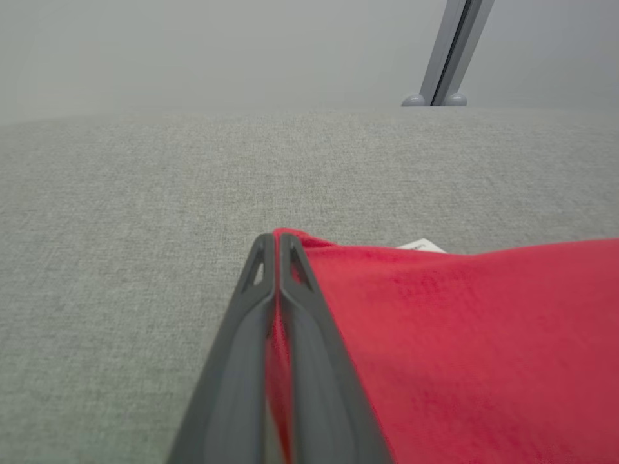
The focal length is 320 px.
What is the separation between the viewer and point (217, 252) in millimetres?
151

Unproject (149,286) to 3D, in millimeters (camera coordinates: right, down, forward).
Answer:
(-71, 24, 136)

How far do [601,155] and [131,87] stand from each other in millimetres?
605

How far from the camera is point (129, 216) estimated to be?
0.167m

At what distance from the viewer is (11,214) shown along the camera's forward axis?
167 millimetres

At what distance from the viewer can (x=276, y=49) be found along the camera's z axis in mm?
476

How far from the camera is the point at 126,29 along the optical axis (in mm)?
433

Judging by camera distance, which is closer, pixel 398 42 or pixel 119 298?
pixel 119 298

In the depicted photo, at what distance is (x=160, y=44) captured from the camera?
453 mm

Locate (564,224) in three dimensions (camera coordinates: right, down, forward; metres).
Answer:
(0.135, -0.004, 0.174)

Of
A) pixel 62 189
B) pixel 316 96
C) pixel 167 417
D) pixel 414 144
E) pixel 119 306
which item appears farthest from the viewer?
pixel 316 96

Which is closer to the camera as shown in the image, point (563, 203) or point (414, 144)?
point (563, 203)

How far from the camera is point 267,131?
236mm

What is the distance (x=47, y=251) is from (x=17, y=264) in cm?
1.5

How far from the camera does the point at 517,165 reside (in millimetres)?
212

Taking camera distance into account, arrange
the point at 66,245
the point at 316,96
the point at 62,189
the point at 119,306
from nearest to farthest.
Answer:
the point at 119,306 < the point at 66,245 < the point at 62,189 < the point at 316,96

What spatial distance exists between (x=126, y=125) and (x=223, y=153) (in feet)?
0.329

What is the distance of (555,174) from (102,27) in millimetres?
577

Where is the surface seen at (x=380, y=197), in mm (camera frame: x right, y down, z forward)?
(41, -20, 185)

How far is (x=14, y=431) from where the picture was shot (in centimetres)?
9.6

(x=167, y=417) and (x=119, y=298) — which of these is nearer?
(x=167, y=417)

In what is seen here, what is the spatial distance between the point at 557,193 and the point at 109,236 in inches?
9.96
